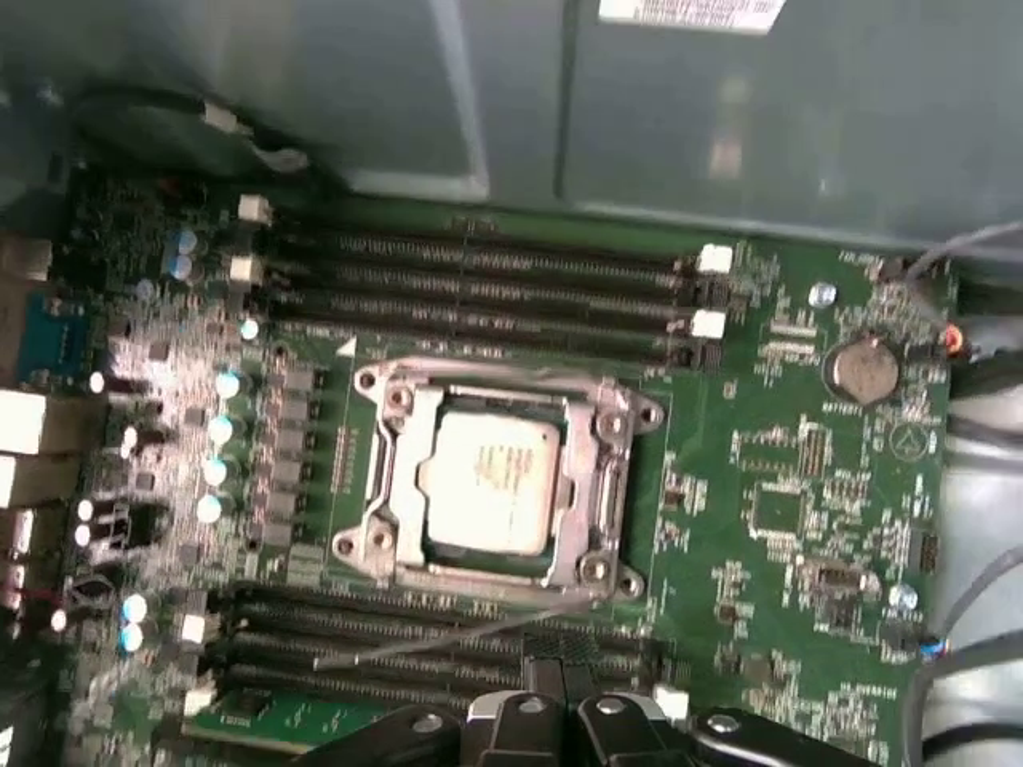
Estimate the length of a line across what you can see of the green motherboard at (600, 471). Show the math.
Real span ≈ 28.6 cm
Edges: (86, 470), (938, 472)
Span in the image = √((938 - 86)² + (472 - 470)²) = 852 px
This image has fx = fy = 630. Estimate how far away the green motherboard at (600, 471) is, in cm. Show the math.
Depth = focal length · real span / span in the image = 630 · 28.6 / 852 = 21.1 cm
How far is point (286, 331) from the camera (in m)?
0.216
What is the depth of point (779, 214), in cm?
19.4
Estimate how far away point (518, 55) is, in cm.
12.8
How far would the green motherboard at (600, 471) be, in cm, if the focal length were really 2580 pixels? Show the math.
Depth = focal length · real span / span in the image = 2580 · 28.6 / 852 = 86.6 cm
